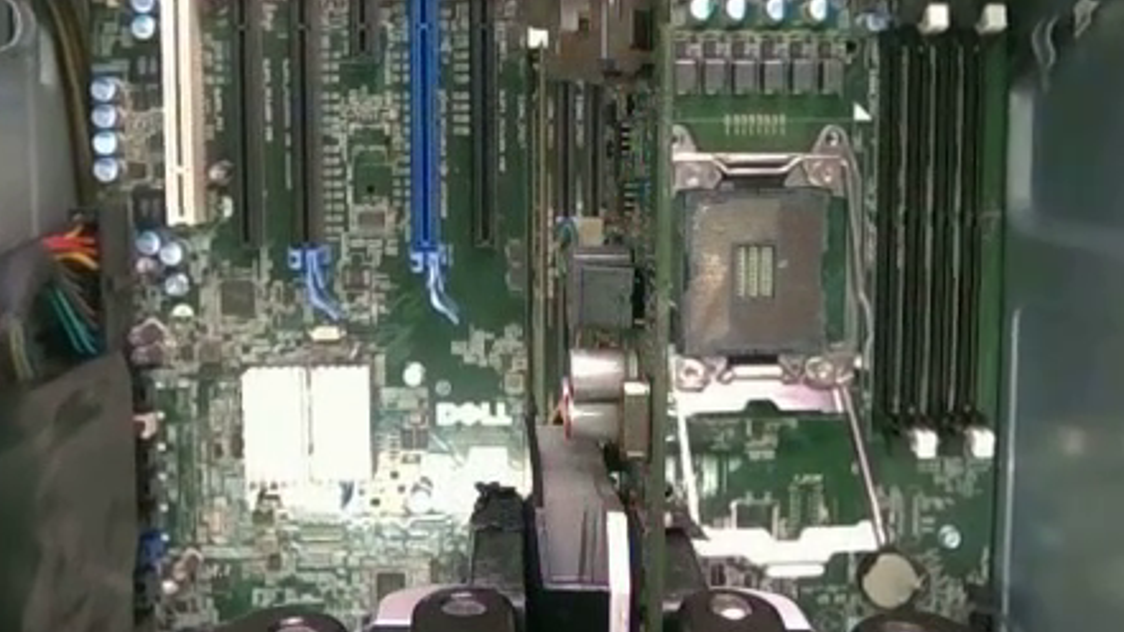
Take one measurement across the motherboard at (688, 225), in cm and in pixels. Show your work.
Real size ≈ 30.4 cm
Edge pixels: (137, 253), (1000, 210)
Size in pixels = √((1000 − 137)² + (253 − 210)²) = 864 px
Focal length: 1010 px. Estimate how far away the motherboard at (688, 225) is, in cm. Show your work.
Depth = focal length × real size / size in pixels = 1010 × 30.4 / 864 = 35.5 cm
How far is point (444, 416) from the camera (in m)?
0.357
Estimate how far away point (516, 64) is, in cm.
35.0
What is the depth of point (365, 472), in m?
0.353
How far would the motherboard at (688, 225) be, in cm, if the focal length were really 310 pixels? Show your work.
Depth = focal length × real size / size in pixels = 310 × 30.4 / 864 = 10.9 cm
